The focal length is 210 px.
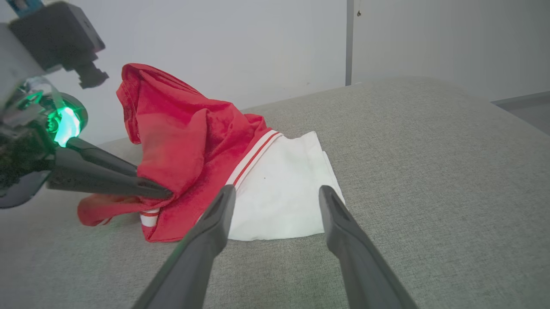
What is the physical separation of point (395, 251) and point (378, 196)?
0.167 feet

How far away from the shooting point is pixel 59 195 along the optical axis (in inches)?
11.40

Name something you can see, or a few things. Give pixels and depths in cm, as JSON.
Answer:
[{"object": "garment", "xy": [185, 141], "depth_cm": 21.6}, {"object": "pale wall", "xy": [257, 43], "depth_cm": 48.1}, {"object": "sleeve", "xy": [283, 193], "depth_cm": 21.0}]

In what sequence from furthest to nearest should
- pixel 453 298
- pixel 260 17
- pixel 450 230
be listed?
pixel 260 17
pixel 450 230
pixel 453 298

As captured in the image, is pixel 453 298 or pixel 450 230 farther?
pixel 450 230

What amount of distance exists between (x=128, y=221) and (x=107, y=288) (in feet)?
0.217

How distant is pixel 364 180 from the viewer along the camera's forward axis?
213mm

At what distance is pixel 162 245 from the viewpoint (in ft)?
0.648

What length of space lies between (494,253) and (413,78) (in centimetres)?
33.7

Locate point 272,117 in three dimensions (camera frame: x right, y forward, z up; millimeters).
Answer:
(-2, 342, 58)

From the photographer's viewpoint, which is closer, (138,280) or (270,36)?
(138,280)

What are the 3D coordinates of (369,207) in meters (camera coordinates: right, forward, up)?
(0.086, 0.191, -0.049)

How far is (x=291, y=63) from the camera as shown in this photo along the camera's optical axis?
1.703 ft

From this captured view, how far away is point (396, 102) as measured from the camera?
1.063 feet

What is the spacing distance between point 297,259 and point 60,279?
0.736 ft

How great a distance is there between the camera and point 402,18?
0.528 meters

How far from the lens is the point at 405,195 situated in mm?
193

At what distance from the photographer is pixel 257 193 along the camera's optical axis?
0.699 ft
